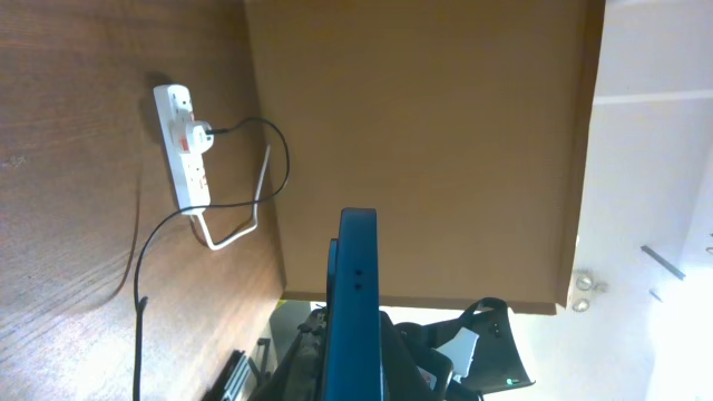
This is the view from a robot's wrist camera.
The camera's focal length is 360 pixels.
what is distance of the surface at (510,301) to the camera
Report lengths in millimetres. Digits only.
987

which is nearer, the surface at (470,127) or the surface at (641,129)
surface at (470,127)

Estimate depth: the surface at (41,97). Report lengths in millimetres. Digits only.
372

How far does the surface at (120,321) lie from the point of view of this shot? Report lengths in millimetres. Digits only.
464

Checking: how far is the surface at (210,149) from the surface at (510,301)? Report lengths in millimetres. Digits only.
849

